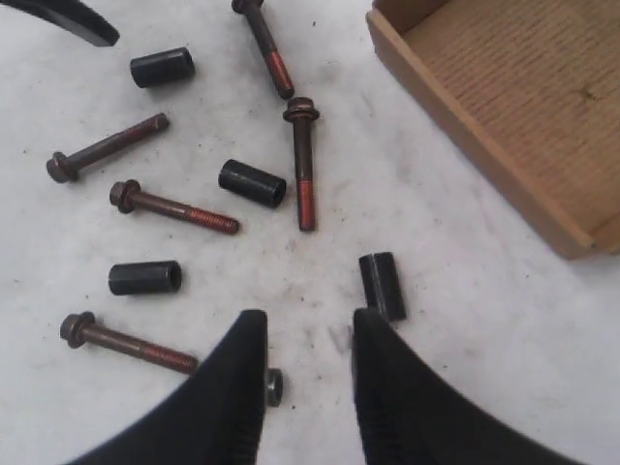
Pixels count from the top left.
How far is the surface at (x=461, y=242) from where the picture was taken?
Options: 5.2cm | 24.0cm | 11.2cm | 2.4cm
24.0cm
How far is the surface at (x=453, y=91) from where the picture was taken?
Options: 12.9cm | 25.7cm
25.7cm
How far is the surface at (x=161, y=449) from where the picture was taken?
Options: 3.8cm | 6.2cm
6.2cm
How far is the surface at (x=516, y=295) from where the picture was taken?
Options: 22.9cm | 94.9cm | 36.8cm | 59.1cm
22.9cm
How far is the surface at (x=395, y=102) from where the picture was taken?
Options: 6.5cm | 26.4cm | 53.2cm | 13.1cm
26.4cm
